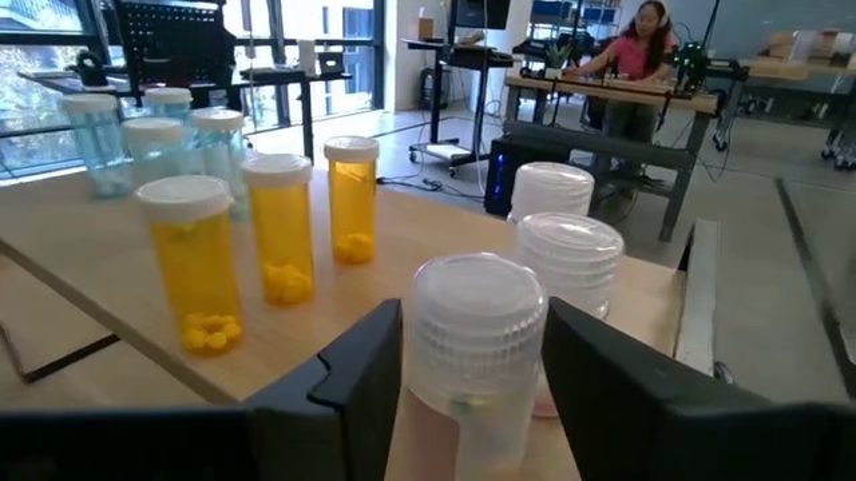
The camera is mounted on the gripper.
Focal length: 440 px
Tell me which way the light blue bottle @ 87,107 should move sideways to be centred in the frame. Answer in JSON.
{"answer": "right"}
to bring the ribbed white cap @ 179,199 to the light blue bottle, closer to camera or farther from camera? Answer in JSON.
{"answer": "farther"}
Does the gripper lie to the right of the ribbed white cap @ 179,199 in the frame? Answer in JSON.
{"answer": true}
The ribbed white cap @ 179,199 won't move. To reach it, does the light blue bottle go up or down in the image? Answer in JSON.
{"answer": "down"}
